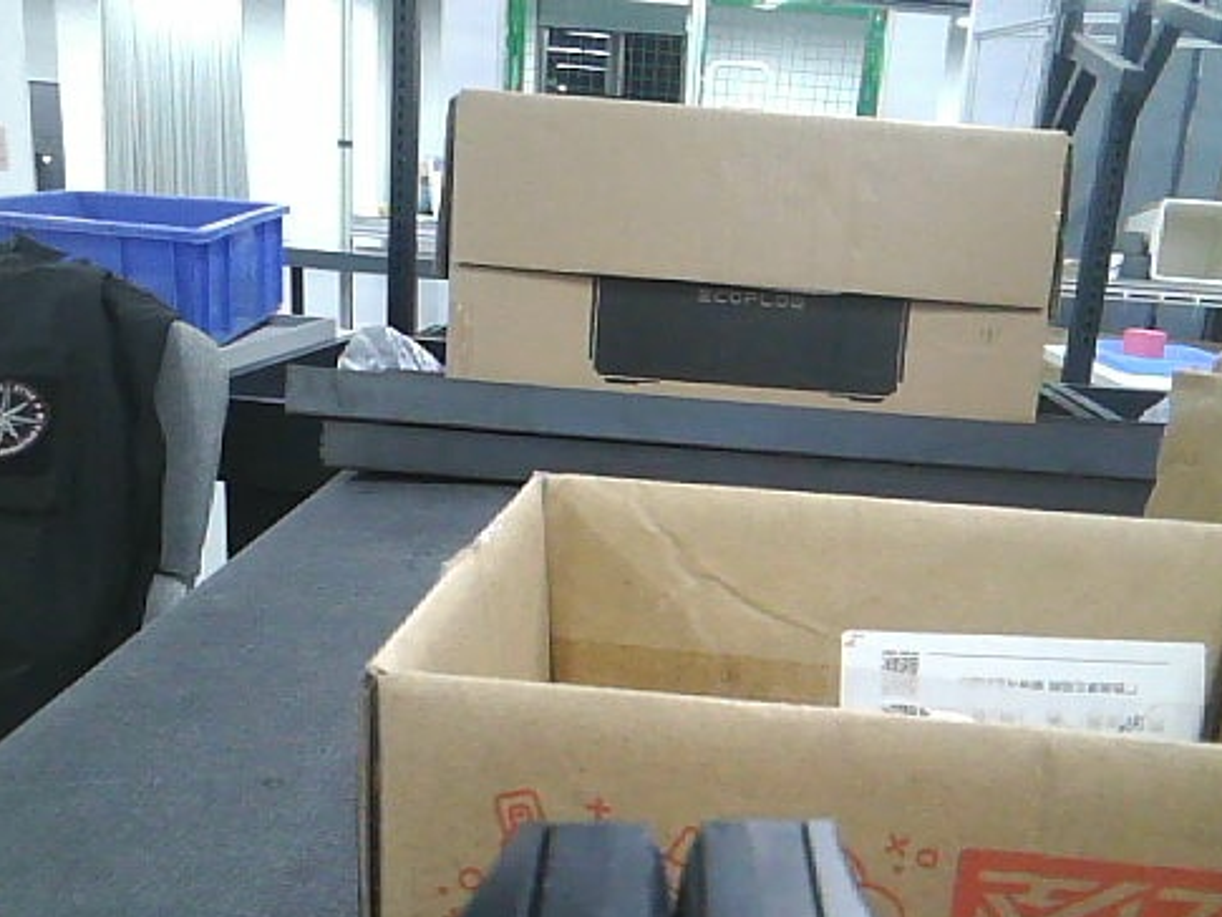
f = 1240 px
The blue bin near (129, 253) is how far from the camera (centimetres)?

156.4 centimetres

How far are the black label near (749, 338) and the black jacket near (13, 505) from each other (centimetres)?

64.9 centimetres

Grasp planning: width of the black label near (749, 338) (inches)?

2.9 inches

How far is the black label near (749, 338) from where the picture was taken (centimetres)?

98.8 centimetres

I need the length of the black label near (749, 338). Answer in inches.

9.6 inches

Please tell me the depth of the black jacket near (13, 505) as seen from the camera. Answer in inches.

42.7 inches

